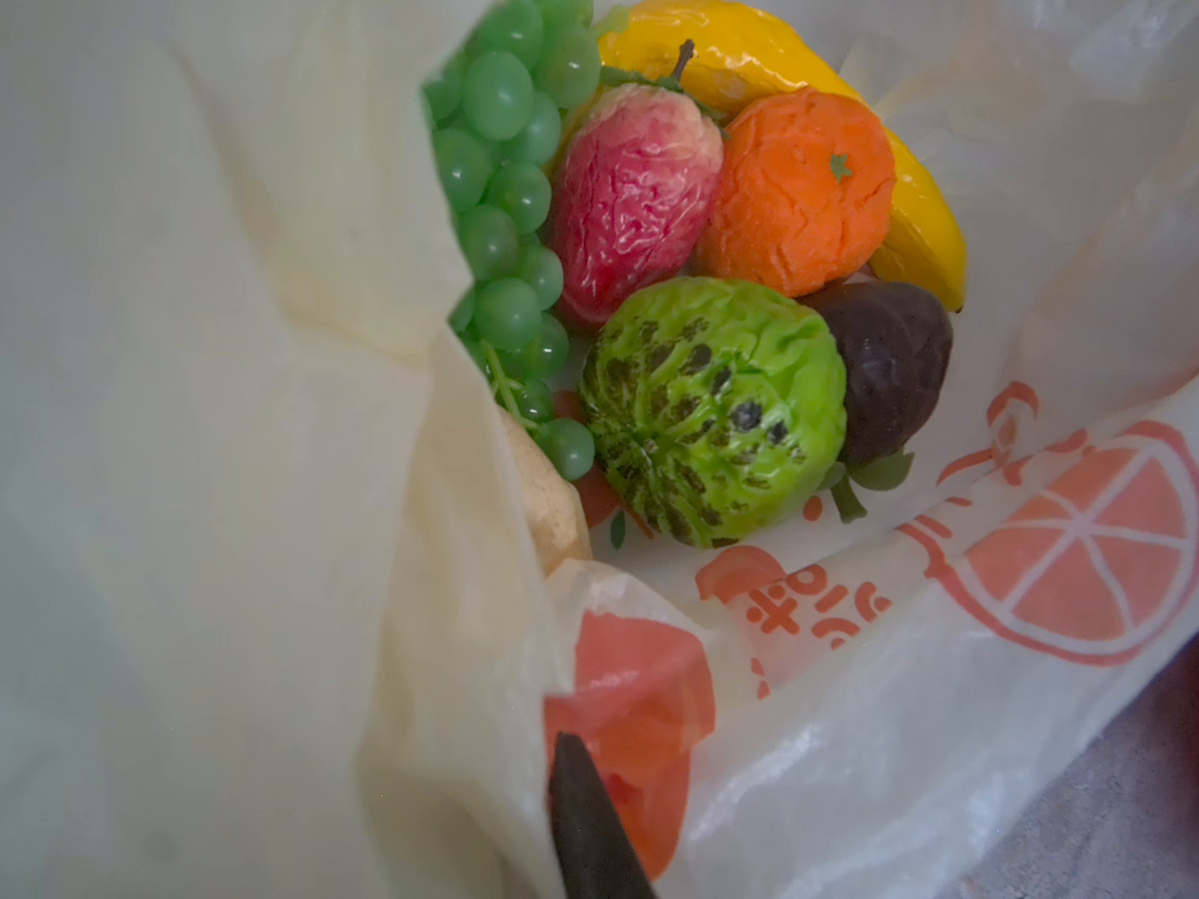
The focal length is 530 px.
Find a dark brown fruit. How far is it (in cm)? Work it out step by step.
Location: (893, 371)
Edge pixels: (868, 281), (908, 440)
Apparent span = √((908 − 868)² + (440 − 281)²) = 164 px
True span ≈ 4.7 cm
Depth = focal length × true span / apparent span = 530 × 4.7 / 164 = 15.2 cm
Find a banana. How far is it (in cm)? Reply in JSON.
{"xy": [730, 52], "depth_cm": 17.3}
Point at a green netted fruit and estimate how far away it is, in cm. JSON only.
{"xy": [711, 411], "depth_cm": 13.7}
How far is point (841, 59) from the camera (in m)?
0.23
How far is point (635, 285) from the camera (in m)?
0.16
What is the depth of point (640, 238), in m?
0.16
